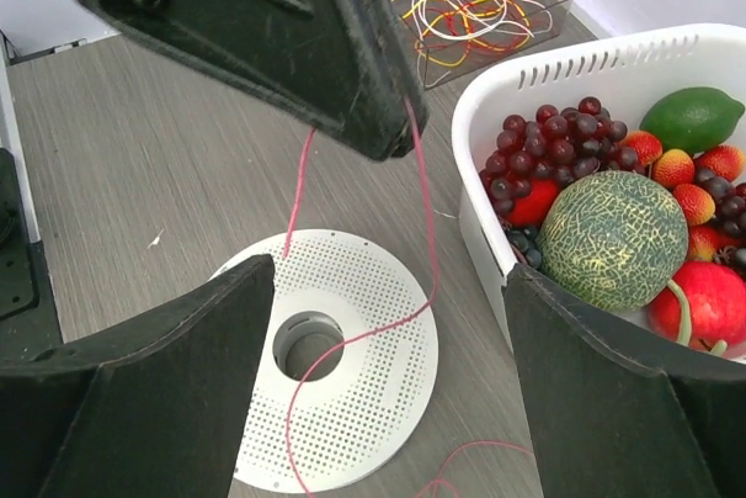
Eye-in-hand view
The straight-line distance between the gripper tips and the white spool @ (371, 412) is 233 mm.
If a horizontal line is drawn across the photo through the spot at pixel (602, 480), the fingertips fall above it.
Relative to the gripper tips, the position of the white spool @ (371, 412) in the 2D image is lower.
